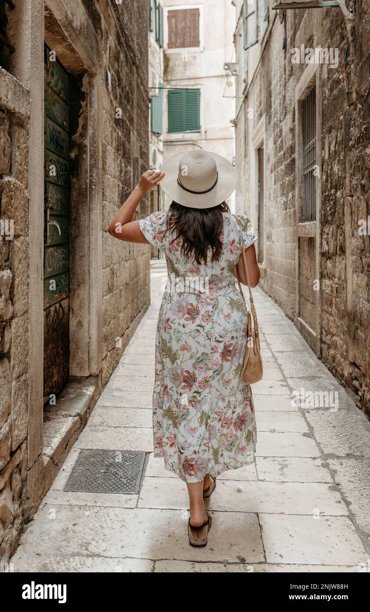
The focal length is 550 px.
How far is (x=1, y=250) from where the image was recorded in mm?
2162

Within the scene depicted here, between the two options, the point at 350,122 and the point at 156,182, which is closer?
the point at 156,182

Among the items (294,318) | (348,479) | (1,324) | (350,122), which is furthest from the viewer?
(294,318)

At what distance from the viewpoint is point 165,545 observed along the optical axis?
242cm

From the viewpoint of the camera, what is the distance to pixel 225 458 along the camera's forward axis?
8.36 ft

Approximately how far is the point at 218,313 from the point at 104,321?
237cm

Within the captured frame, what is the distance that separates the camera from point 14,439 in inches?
91.5

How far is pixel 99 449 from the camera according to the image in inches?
136

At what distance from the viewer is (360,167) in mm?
4051

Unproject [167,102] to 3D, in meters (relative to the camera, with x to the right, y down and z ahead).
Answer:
(-0.71, -8.08, 22.09)

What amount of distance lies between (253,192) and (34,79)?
10.8 m

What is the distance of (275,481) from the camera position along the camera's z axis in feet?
9.98

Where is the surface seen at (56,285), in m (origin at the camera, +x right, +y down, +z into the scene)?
(-0.88, -0.14, 3.77)

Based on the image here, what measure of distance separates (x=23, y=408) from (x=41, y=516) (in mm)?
595

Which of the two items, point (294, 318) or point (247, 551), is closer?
point (247, 551)

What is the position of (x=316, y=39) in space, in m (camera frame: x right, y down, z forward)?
(1.36, -2.76, 5.75)

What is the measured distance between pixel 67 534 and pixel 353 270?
2902 mm

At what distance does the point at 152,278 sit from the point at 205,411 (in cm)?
1136

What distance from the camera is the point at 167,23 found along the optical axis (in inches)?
850

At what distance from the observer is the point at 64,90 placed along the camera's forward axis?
396cm

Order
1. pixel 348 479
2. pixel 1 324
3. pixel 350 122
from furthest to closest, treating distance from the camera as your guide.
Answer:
pixel 350 122
pixel 348 479
pixel 1 324

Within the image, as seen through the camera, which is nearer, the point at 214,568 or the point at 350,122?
the point at 214,568
